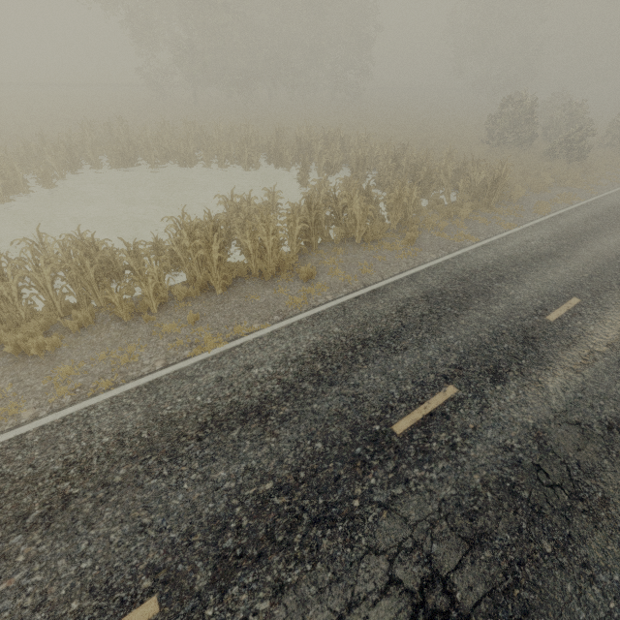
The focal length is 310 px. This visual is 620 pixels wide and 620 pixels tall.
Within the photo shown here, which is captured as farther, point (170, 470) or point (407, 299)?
point (407, 299)

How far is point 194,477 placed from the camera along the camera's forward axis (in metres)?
4.87

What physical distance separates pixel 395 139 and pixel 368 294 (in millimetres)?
20928

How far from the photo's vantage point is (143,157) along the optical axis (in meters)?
18.1

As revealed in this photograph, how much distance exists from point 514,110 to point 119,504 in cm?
3089

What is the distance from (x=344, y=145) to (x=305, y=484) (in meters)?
21.8

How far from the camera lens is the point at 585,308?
873 centimetres

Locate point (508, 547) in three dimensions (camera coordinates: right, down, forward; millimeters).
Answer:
(2808, 3371, 4395)

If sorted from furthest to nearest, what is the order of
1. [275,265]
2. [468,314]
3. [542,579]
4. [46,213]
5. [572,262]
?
[46,213], [572,262], [275,265], [468,314], [542,579]

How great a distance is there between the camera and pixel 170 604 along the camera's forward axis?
375 cm

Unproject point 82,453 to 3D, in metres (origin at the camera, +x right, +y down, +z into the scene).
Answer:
(-3.74, 2.37, 5.11)

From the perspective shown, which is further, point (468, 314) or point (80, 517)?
point (468, 314)

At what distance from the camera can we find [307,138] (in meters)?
19.2

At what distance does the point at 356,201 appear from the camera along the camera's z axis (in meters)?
11.4

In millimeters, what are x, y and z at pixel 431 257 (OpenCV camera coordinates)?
(4326, -1879, 11031)

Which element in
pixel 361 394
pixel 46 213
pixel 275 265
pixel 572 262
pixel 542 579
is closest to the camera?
pixel 542 579

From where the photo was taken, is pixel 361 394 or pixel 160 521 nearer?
pixel 160 521

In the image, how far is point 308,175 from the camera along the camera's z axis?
1788 centimetres

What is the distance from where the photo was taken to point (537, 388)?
6.51 meters
